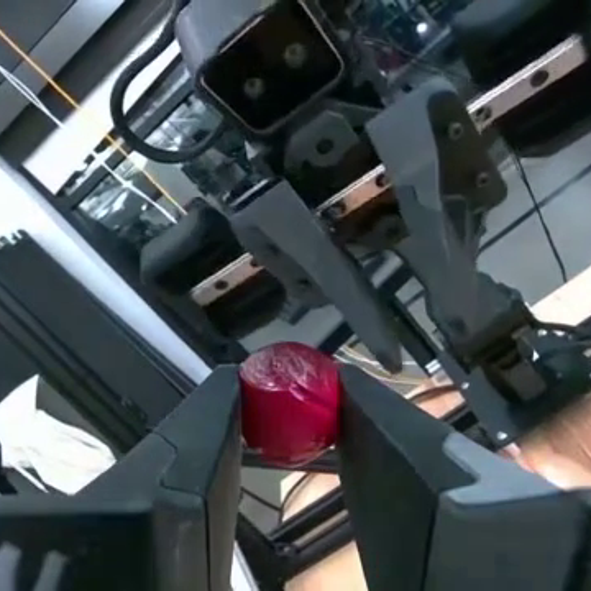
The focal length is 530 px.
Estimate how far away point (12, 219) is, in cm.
345.0
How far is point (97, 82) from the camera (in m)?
3.451
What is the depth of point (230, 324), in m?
0.247
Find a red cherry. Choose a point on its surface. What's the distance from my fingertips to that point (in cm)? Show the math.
Where the fingertips would meet: at (293, 385), depth ≈ 10.9 cm
Red cherry: at (288, 375), depth ≈ 9.6 cm
Ahead = object depth - fingertip depth = 9.6 - 10.9 = -1.3 cm
Right of the fingertips ≈ -0.2 cm
Down from the fingertips ≈ -0.4 cm
Straight-line distance = √(ahead² + right² + down²) = √((-1.3)² + (-0.2)² + (-0.4)²) = 1.4 cm
